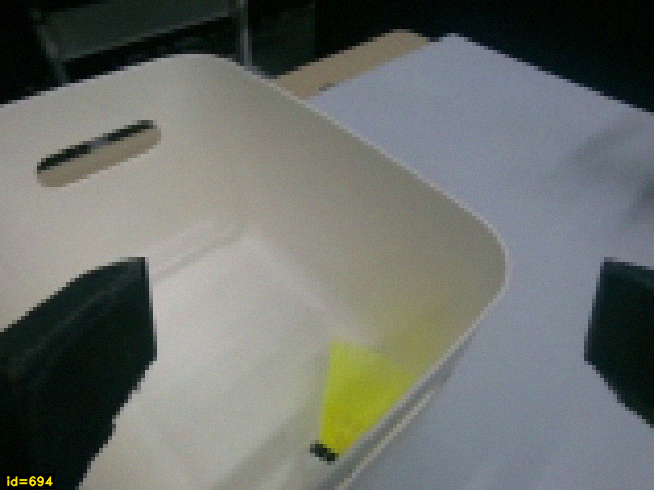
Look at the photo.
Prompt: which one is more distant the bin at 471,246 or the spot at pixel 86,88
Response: the spot at pixel 86,88

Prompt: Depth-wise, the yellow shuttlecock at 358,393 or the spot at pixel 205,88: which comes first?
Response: the yellow shuttlecock at 358,393

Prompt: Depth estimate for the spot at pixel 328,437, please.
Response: 0.249 m

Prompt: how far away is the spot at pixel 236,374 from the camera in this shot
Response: 0.300 m

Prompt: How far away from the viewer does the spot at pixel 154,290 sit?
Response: 0.341 m

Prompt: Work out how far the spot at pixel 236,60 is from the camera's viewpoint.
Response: 2.102 m

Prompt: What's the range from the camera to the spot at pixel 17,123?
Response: 0.253 m

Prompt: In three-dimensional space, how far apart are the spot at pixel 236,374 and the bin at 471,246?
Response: 0.180 m

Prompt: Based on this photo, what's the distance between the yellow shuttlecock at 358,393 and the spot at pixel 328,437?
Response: 0.031 m

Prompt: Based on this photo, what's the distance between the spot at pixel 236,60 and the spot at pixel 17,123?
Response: 2.034 m

